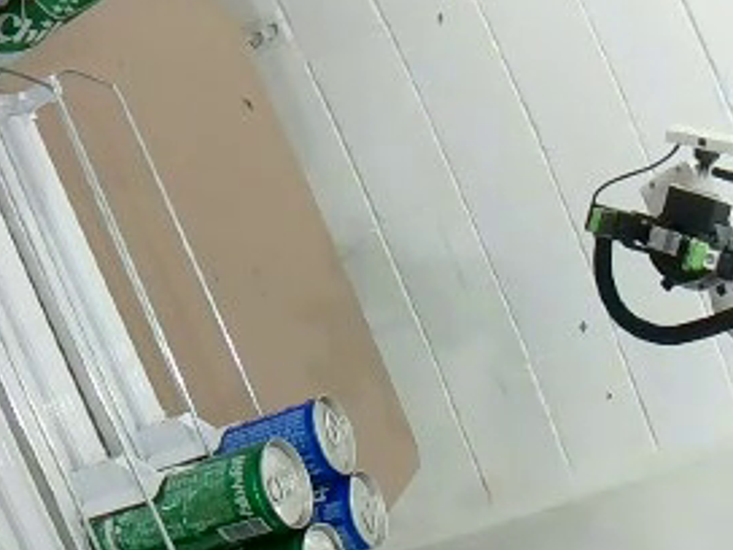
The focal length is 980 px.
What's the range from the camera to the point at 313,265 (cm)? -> Around 102.3 centimeters
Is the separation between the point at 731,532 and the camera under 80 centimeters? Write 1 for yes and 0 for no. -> 0
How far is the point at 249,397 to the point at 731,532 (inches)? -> Around 57.9 inches
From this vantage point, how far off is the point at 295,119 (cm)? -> Around 207.5 centimeters
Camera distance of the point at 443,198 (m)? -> Around 2.002 meters
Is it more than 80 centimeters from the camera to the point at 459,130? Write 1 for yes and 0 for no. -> 1
